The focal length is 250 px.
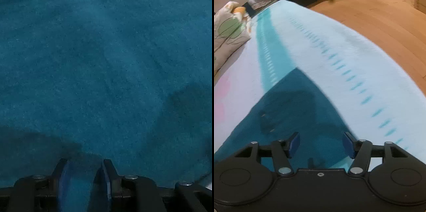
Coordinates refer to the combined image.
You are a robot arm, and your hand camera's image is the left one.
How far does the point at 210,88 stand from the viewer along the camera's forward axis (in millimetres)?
173

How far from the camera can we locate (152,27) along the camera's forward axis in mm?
177

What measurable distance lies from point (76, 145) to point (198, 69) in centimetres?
10.5

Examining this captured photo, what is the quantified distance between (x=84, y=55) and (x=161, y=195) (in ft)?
0.329

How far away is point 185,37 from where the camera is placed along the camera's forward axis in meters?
0.181

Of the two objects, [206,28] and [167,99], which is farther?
[206,28]

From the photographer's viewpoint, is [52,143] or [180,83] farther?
[180,83]

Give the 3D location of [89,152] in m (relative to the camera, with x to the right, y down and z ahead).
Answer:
(-0.009, 0.027, 0.143)

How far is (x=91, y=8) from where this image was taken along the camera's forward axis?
0.166 meters

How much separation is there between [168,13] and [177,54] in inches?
1.48

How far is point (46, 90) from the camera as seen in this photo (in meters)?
0.148

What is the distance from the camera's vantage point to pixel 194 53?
0.179 metres

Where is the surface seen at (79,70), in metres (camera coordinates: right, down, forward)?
(-0.016, -0.022, 0.155)

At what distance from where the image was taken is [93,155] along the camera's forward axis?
14.3 cm

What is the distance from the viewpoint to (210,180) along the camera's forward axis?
15.9 cm

